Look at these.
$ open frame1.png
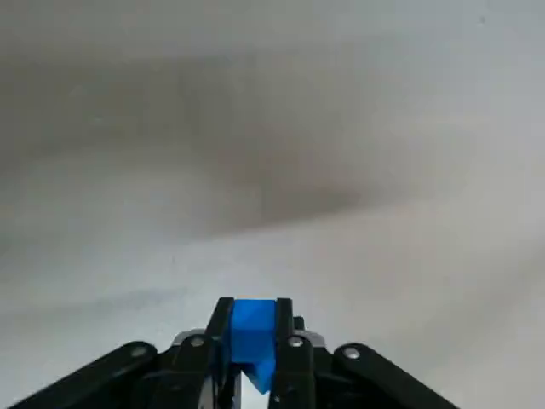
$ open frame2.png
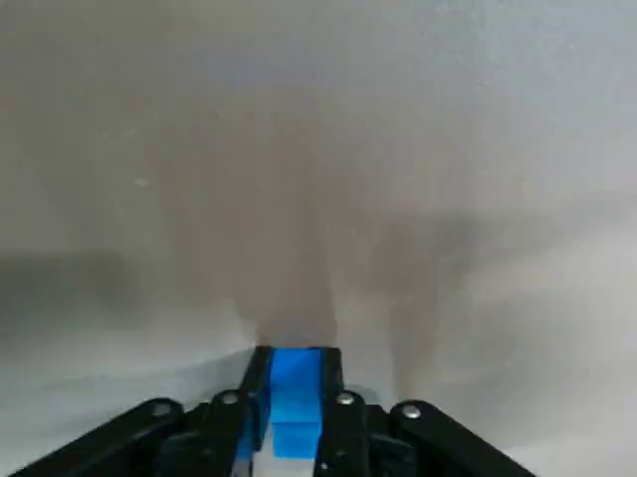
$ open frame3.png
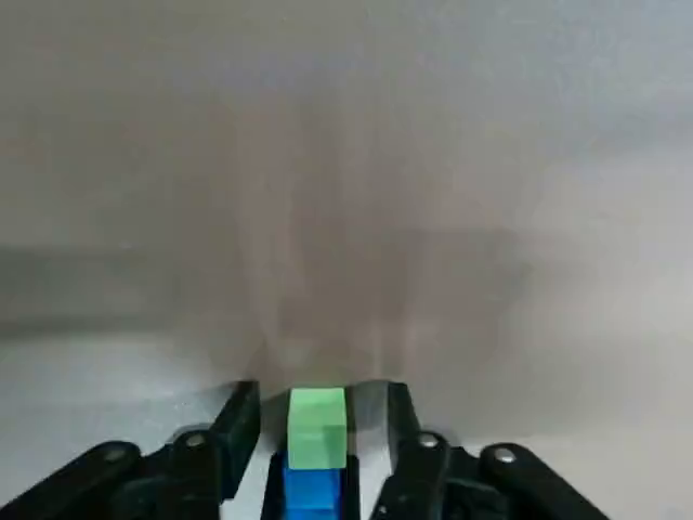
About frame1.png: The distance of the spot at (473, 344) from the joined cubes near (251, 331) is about 25.9 cm.
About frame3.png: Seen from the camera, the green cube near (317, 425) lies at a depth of 13.7 cm.
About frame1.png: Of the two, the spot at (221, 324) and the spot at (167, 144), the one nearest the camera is the spot at (221, 324).
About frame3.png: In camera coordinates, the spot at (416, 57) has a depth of 11.7 cm.
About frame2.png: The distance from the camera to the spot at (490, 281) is 15.4 cm.
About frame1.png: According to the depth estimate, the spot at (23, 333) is 21.8 cm from the camera.
